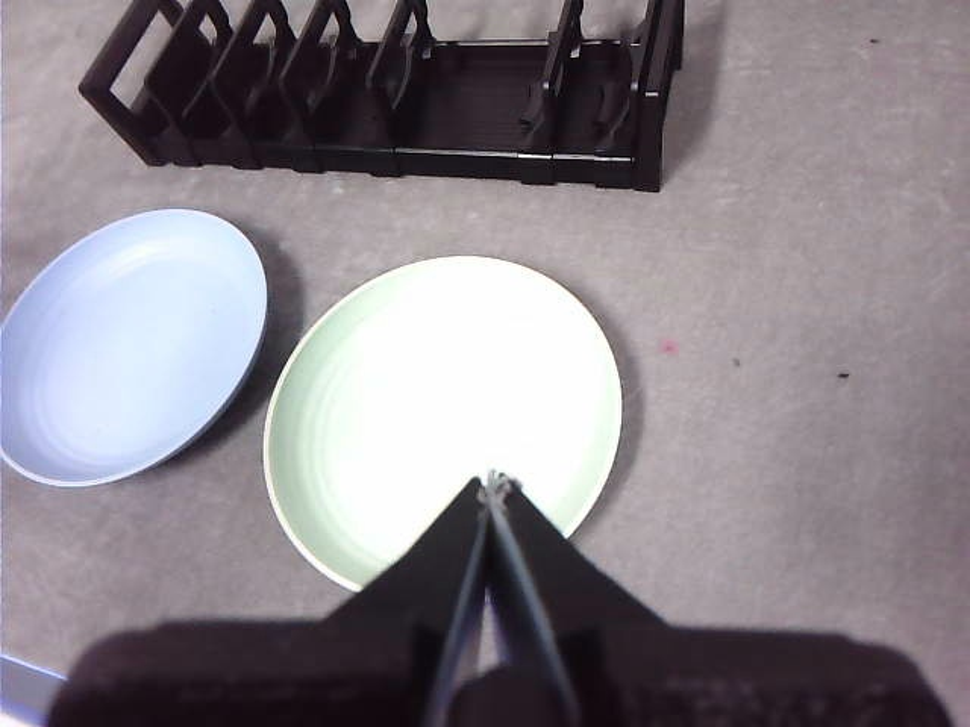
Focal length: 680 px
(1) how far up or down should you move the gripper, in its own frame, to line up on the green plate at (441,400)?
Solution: 3.7 inches down
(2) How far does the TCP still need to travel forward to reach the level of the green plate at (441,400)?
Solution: 10.3 inches
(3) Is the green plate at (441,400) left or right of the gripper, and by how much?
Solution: 1.3 inches to the left
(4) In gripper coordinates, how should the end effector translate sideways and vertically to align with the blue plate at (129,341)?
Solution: 9.8 inches to the left, 3.3 inches down
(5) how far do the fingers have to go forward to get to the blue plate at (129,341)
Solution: 13.2 inches
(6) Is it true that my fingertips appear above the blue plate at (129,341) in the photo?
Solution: no
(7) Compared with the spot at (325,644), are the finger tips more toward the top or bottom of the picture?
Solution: top
